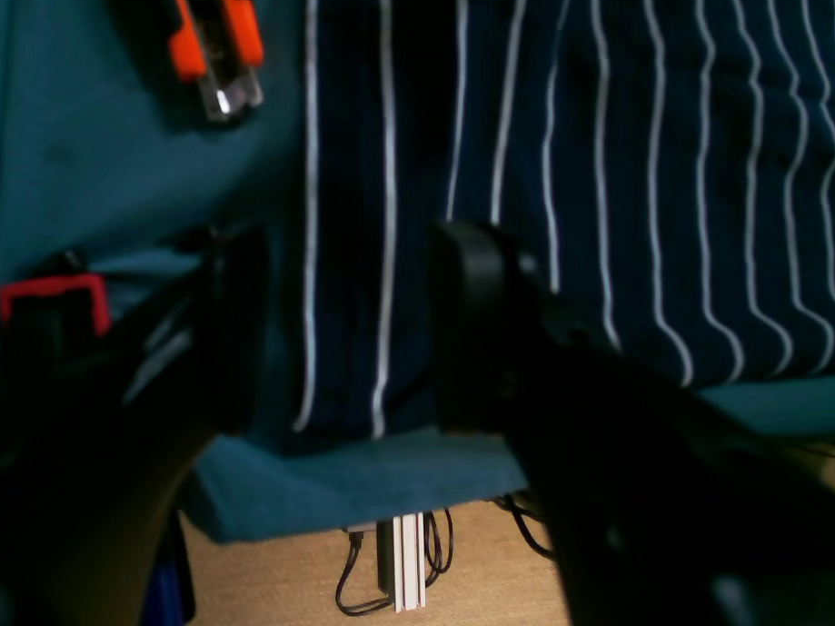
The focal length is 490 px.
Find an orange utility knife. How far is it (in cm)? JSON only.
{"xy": [213, 41], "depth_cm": 16.3}
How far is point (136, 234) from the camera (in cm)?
16.2
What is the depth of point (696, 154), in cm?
22.4
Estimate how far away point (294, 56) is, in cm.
17.7
